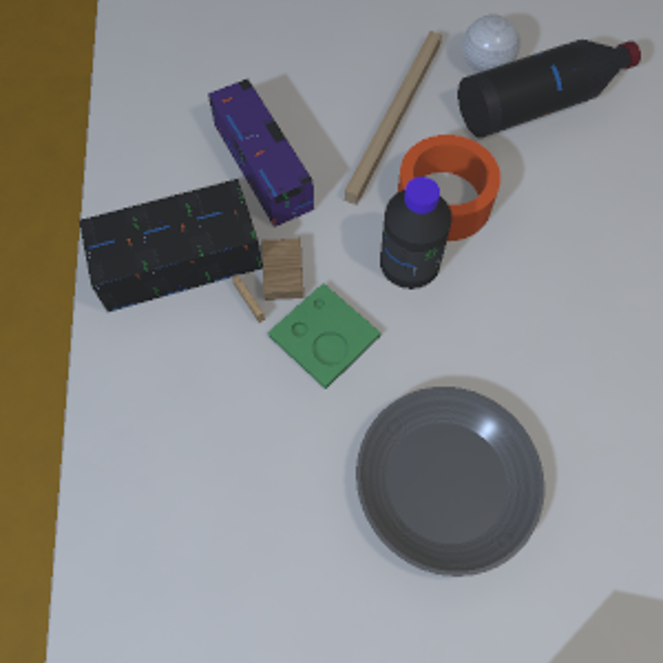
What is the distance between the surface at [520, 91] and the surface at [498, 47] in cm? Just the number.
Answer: 7.6
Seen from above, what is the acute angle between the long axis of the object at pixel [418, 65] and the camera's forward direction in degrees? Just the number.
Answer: 25
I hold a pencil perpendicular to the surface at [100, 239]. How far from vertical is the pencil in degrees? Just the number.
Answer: 0
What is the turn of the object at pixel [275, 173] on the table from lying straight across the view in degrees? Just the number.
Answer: 62
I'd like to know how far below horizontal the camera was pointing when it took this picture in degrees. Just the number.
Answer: 65
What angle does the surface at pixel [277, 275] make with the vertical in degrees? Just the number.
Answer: 90
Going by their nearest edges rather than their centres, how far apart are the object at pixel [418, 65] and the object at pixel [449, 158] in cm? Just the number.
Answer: 3.2
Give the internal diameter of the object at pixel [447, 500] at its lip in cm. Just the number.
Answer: 15.2
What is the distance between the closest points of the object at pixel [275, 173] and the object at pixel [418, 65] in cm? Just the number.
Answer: 3.4
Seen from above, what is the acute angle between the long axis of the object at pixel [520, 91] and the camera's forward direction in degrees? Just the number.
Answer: 68
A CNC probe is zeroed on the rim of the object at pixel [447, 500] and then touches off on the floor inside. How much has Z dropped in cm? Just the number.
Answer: 2.0
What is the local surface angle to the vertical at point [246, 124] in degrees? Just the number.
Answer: 90
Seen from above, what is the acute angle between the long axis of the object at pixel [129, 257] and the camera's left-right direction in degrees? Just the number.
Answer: 18
